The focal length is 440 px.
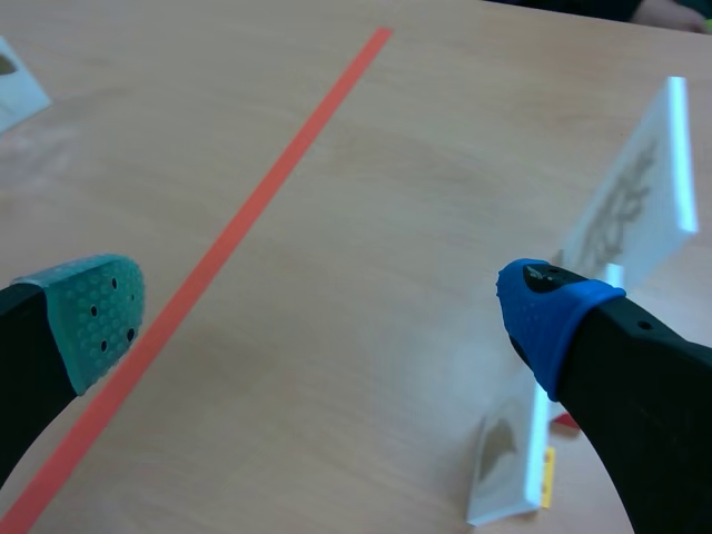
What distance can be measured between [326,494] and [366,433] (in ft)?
0.141

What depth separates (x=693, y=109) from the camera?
41.0 cm

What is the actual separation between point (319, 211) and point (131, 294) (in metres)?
0.282

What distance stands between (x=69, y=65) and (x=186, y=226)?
1.120ft

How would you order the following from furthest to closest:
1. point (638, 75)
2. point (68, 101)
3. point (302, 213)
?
point (68, 101)
point (638, 75)
point (302, 213)

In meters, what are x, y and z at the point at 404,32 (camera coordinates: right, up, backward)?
(0.050, 0.281, -0.522)

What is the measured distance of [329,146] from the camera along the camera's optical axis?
42.5cm

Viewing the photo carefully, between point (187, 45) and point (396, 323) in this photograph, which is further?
point (187, 45)

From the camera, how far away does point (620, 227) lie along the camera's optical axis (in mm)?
225

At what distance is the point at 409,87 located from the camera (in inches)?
18.25

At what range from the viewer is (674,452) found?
0.210ft

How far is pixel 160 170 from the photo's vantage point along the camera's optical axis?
424mm

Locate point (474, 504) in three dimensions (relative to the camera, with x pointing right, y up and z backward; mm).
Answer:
(62, -133, -238)

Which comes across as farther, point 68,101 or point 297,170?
point 68,101

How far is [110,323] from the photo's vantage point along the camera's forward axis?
97 mm

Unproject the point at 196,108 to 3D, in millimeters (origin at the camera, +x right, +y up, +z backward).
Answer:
(-182, 171, -473)

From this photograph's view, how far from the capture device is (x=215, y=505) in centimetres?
26.1

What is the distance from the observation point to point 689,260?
0.325 metres

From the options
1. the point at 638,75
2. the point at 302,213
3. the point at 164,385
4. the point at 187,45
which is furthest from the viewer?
the point at 187,45

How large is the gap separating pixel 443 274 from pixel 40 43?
622 mm

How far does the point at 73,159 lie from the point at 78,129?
1.91 inches

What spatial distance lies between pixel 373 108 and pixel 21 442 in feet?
1.395

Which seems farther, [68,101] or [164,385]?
[68,101]
